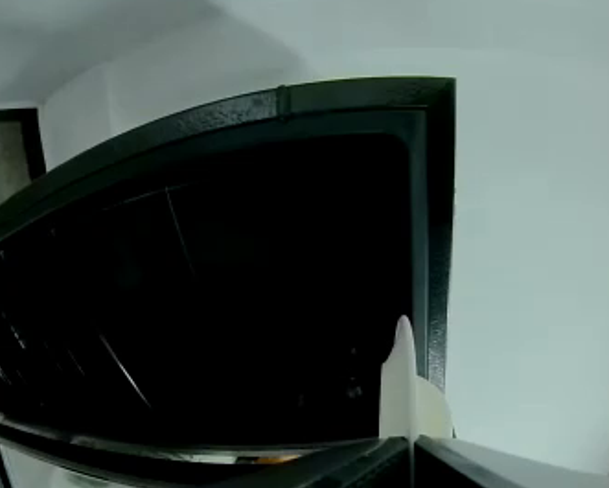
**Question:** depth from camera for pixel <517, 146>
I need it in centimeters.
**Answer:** 54.2 cm.

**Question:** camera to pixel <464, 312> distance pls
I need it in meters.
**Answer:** 0.715 m.

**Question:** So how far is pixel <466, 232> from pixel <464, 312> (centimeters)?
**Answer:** 25.6 cm.

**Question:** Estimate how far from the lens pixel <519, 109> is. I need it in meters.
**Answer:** 0.513 m.

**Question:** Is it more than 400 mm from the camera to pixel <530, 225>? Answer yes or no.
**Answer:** Yes.

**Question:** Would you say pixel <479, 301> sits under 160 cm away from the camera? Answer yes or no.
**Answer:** Yes.

